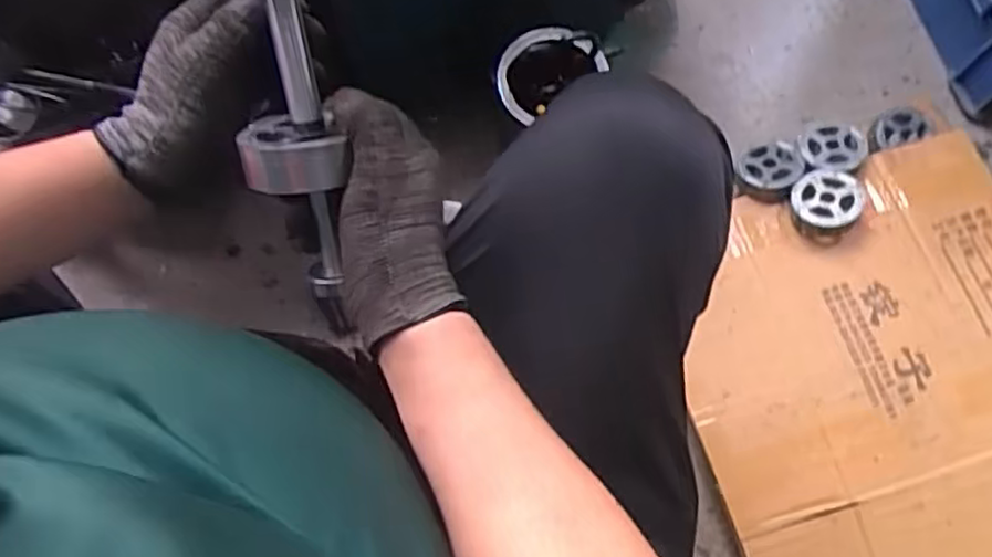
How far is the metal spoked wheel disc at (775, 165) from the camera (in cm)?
91.1
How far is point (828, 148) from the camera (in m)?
0.901
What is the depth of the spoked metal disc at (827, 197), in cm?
87.9
